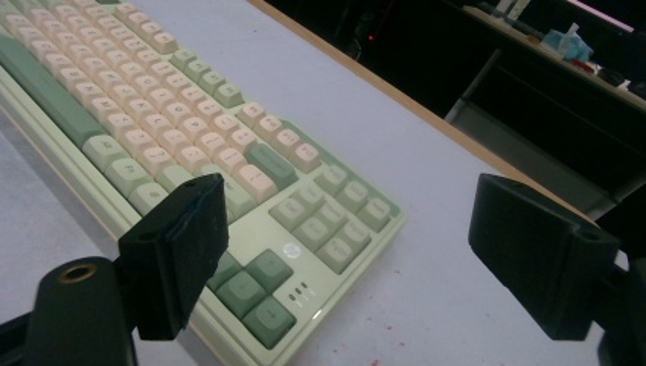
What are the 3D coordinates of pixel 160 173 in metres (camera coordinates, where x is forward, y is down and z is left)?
(0.192, -0.006, 0.094)

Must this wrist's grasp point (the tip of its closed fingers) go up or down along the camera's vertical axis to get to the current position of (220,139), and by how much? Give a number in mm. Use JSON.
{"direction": "up", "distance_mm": 36}

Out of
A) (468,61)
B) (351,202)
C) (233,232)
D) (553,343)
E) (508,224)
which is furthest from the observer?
(468,61)

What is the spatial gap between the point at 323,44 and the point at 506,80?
121.6 cm

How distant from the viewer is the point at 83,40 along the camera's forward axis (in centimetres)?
26.2

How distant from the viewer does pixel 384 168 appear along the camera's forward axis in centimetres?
33.6

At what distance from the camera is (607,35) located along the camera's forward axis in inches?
44.20

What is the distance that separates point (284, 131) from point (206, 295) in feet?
0.429

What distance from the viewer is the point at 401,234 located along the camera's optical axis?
0.901 ft

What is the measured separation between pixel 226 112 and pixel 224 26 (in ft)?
0.823

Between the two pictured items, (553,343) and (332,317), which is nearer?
(332,317)

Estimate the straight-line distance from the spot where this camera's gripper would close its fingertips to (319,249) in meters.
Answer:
0.091

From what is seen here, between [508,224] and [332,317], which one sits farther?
[332,317]

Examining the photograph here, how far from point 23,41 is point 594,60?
5.033 ft

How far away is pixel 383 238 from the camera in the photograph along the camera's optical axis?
8.66 inches

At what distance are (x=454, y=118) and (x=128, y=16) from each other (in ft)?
5.209

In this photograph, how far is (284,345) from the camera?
15.5cm

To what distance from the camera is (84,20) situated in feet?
0.900

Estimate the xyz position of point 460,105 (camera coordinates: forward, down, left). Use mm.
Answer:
(1599, -371, -671)

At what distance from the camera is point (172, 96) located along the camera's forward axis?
24.2cm

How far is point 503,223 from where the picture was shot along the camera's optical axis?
85 millimetres

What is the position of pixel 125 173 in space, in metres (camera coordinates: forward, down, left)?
(0.183, -0.005, 0.109)

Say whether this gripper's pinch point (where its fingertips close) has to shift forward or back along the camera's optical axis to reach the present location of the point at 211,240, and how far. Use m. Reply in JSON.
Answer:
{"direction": "back", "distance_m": 0.025}

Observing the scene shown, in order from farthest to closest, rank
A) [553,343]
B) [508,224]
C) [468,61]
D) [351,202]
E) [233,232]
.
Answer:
[468,61]
[553,343]
[351,202]
[233,232]
[508,224]

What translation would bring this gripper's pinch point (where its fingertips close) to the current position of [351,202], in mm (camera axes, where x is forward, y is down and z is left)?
(112, 6, -11)

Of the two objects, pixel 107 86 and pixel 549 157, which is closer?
pixel 107 86

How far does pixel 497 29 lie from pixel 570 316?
1227 millimetres
